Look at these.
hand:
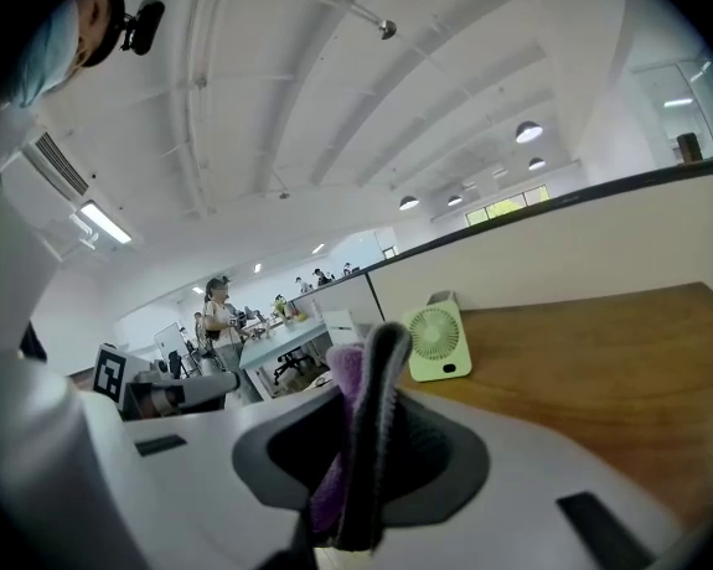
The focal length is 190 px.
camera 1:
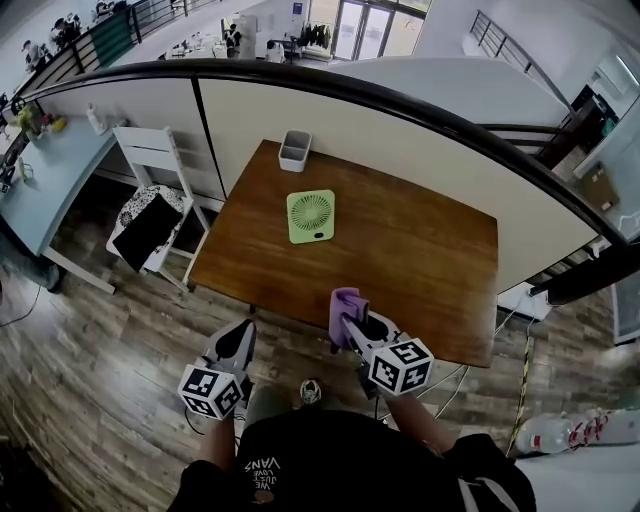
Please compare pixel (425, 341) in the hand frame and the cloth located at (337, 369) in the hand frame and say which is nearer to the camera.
The cloth located at (337, 369) in the hand frame.
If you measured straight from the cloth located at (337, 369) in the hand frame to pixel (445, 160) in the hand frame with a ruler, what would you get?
610 cm.
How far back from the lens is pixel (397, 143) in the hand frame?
372 cm.
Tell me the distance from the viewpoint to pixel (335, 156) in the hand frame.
357 cm.
